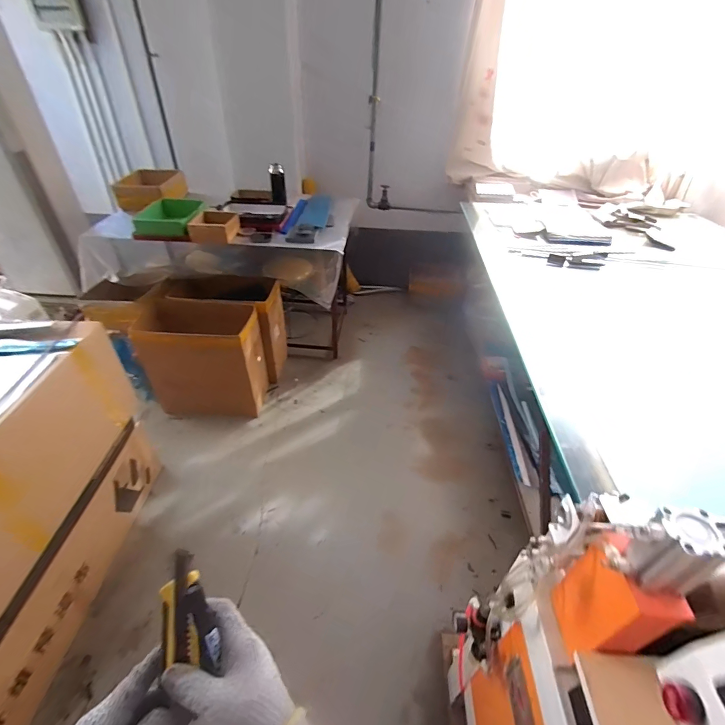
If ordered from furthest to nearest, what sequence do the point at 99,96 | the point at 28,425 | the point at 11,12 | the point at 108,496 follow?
the point at 99,96, the point at 11,12, the point at 108,496, the point at 28,425

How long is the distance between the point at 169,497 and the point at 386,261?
1.892 m

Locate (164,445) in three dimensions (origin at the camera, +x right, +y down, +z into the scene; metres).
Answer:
(-0.924, 0.389, 1.802)

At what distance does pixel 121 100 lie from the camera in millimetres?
1921

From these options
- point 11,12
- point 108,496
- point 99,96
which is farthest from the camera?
point 99,96

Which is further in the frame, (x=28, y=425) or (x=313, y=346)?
(x=313, y=346)

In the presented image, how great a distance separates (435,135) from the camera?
6.993 ft

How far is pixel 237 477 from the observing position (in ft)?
5.166

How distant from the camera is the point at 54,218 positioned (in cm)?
199.5

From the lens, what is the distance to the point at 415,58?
6.278 ft

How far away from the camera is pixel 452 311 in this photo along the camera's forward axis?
2372 mm

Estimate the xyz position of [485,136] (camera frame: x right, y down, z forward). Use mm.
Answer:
(655, -1207, 2067)

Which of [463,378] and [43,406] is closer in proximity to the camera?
[43,406]

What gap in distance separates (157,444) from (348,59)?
2.080 metres

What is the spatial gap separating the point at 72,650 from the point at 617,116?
330.7 cm

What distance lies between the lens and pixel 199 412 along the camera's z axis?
1.836 m

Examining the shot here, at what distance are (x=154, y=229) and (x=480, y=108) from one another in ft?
5.613

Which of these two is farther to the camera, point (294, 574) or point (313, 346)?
point (313, 346)

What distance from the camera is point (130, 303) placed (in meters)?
1.648

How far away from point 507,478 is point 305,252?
1654mm

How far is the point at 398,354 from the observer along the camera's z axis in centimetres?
222.3

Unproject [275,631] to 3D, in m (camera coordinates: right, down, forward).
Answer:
(-0.279, 0.864, 1.239)

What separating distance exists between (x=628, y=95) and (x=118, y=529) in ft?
10.311
